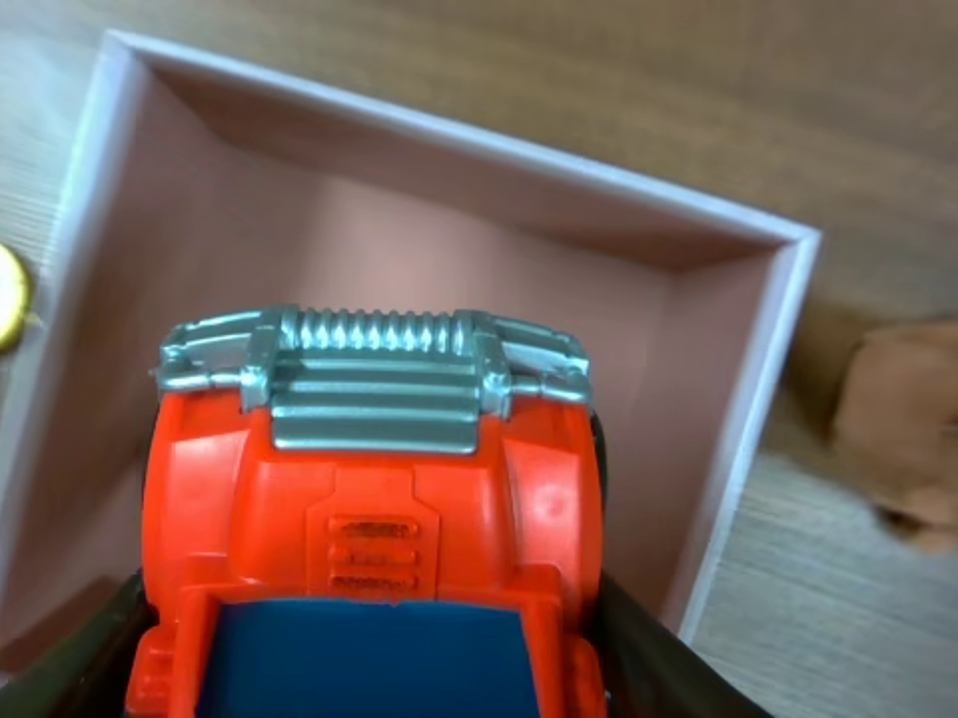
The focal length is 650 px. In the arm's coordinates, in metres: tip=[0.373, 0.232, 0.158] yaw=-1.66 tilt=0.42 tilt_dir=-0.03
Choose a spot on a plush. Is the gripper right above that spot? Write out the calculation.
Plush: at (931, 431)
Going straight down, the gripper lands at: (383, 594)
Error right in the picture ≈ 0.166 m
Error up in the picture ≈ 0.011 m
Picture right, in the arm's axes = (cos(yaw), sin(yaw)) = (cos(-1.66), sin(-1.66)) = (-0.089, -0.996)
Picture up, in the arm's axes = (-sin(yaw), cos(yaw)) = (0.996, -0.089)
Move = error right × picture right + error up × picture up = 0.166 × (-0.089, -0.996) + 0.011 × (0.996, -0.089) = (-0.004, -0.166) m
Goal = tip + move = (0.373, 0.232) + (-0.004, -0.166) = (0.369, 0.066) m
Distance to move = √((-0.004)² + (-0.166)²) = 0.166 m
Lined up (within 0.02 m)? 0.166 ≥ 0.02, so no
